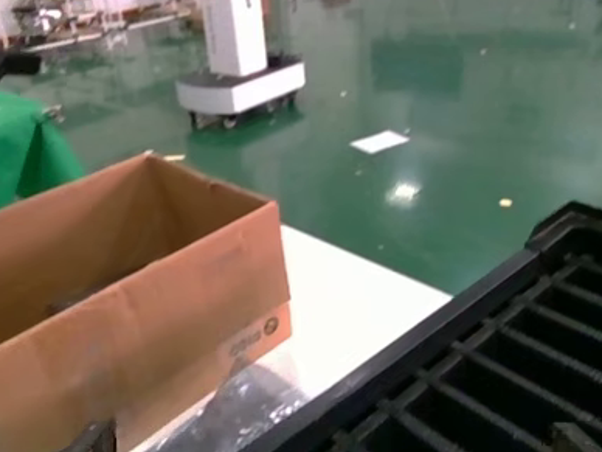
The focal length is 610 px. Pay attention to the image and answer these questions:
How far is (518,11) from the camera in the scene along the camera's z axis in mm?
5220

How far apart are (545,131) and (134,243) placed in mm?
2682

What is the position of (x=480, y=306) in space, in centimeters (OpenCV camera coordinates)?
(13.7, 6.1, 47.3)

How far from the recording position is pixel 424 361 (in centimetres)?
43.8

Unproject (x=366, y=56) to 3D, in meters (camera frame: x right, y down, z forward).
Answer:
(0.494, -1.272, 4.492)

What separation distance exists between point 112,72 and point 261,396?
15.776 feet

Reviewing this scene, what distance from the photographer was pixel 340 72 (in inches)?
165.40

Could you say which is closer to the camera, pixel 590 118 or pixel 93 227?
pixel 93 227

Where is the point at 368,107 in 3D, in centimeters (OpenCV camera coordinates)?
(39.2, -68.9, 350.7)

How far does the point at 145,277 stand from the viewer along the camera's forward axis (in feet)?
1.697

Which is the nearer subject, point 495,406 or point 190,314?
point 495,406

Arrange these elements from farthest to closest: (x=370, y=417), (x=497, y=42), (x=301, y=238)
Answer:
(x=497, y=42) > (x=301, y=238) > (x=370, y=417)

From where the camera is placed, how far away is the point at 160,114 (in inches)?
151.52

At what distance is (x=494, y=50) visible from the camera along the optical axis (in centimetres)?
432.8

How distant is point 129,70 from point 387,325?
15.497ft

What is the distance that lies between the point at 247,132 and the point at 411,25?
8.137 feet

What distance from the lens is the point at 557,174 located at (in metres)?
2.568

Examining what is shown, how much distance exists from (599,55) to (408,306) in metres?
4.034

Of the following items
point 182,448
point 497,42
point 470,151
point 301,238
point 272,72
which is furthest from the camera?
point 497,42

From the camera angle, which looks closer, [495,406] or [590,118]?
[495,406]

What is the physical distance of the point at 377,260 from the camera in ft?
7.078

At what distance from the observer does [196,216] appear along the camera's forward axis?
72.5cm

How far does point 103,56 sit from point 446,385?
569.0 centimetres
